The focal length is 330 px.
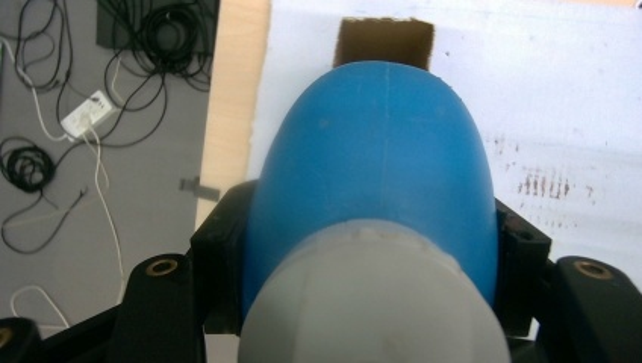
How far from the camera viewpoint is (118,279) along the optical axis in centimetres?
127.7

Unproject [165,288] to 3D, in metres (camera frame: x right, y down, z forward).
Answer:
(-0.030, 0.020, 0.063)

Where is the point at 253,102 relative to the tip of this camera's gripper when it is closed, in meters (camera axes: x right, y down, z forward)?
(-0.120, -0.138, 0.422)

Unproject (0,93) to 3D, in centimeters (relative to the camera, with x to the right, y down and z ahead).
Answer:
(-124.7, -34.7, 127.2)

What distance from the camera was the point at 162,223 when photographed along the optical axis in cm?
125.2

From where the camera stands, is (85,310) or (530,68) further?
(85,310)

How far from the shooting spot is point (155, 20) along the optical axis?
115.1 cm

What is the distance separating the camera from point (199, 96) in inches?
47.28

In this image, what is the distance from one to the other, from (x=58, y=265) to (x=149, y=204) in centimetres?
46.3

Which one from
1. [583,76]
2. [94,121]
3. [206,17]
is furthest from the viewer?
[94,121]

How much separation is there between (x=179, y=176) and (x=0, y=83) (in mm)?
795

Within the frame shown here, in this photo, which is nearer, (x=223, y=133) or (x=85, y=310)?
(x=223, y=133)

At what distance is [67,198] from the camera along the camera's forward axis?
127.7 cm

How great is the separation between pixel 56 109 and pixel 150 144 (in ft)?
1.31

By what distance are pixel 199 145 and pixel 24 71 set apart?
744 mm

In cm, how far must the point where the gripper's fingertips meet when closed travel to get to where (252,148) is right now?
43.6

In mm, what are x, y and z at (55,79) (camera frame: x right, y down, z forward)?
(-1019, -394, 1247)

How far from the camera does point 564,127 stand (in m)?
0.48

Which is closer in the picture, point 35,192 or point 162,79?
point 162,79

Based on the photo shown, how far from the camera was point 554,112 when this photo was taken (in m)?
0.48

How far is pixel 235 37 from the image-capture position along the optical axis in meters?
0.53

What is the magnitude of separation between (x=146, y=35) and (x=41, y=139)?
1.965 ft

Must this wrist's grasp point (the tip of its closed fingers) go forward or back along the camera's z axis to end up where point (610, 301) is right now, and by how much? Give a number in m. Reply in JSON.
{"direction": "back", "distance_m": 0.057}

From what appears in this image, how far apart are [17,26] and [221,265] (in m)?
1.74

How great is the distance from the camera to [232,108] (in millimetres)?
540

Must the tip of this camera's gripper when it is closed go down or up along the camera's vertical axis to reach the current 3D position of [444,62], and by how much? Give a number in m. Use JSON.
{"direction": "up", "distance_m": 0.185}

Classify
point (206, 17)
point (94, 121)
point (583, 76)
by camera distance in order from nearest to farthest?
point (583, 76), point (206, 17), point (94, 121)
